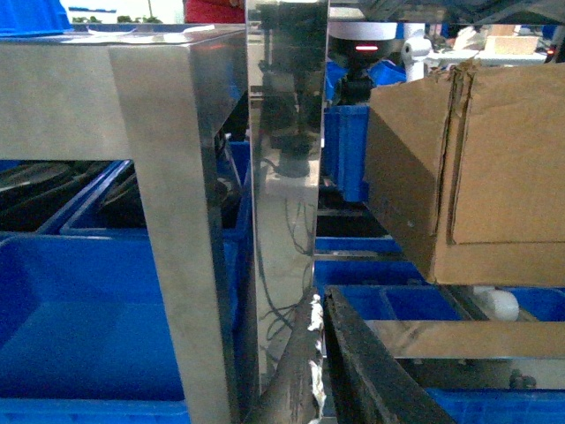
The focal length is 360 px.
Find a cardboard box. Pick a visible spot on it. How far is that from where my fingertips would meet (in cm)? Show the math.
Where the fingertips would meet: pixel (321, 299), depth ≈ 10.0 cm
Cardboard box: pixel (465, 165), depth ≈ 29.9 cm
Ahead = object depth - fingertip depth = 29.9 - 10.0 = 19.9 cm
Right of the fingertips ≈ 13.9 cm
Down from the fingertips ≈ -6.8 cm
Total distance = √(ahead² + right² + down²) = √(19.9² + 13.9² + (-6.8)²) = 25.2 cm
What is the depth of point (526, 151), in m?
0.296
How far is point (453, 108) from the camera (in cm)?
30.1
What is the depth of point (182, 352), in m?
0.268
